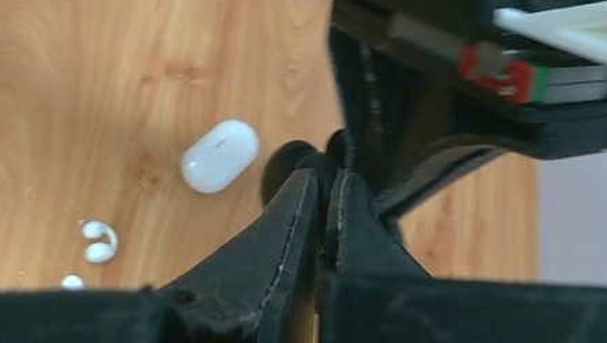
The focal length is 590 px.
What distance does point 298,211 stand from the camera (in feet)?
0.38

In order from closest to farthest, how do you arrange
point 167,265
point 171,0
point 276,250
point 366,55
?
point 276,250 → point 366,55 → point 167,265 → point 171,0

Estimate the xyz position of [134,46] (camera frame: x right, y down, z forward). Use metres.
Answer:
(-0.130, -0.098, 0.461)

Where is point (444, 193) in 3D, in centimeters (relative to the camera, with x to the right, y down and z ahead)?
(14.3, 2.2, 59.2)

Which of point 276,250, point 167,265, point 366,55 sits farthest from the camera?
point 167,265

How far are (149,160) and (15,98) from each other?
0.326 feet

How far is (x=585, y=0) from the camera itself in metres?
0.13

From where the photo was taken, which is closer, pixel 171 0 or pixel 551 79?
pixel 551 79

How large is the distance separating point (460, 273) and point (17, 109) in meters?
0.41

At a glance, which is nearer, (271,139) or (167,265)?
(167,265)

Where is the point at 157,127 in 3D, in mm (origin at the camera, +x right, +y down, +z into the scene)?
(-110, -35, 459)

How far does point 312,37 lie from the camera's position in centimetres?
54.8

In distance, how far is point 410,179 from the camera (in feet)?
0.61

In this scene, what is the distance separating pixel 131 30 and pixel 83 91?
0.06m

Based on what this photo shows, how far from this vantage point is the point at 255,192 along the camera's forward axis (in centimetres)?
49.0

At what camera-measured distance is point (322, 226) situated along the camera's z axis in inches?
4.37

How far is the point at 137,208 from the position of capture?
1.446 ft

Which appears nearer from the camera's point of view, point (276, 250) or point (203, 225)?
point (276, 250)

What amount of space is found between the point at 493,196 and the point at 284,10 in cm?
29.4

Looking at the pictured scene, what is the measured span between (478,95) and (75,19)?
39.2 centimetres

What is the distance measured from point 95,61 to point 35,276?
0.515 feet

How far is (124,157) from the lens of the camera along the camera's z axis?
0.44 m

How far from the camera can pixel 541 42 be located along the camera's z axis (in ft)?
0.37
